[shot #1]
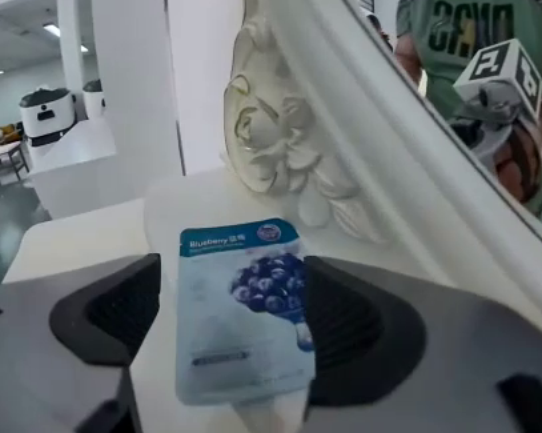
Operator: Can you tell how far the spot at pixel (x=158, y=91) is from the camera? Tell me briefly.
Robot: Looks like 0.528 m.
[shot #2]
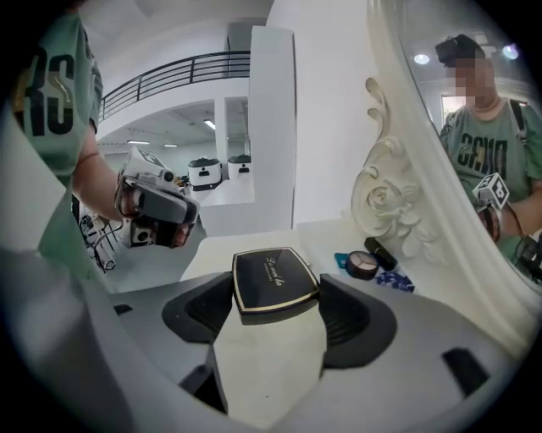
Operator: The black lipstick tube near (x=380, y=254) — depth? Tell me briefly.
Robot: Estimated at 0.171 m.
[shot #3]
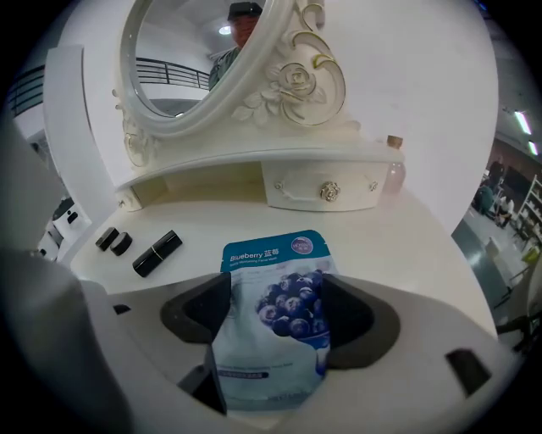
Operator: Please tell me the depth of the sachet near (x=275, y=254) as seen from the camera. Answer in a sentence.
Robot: It's 0.126 m away.
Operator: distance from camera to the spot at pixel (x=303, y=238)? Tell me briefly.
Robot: About 0.138 m from the camera.
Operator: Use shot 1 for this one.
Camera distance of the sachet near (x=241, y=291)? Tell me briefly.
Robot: Estimated at 0.157 m.
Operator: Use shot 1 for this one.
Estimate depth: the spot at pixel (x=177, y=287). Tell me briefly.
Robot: Somewhere near 0.154 m.
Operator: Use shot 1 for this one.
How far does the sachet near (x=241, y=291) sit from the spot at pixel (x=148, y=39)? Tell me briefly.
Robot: 0.765 m
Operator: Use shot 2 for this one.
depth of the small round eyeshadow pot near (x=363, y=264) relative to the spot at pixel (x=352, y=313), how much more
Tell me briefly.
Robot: About 0.101 m further away.
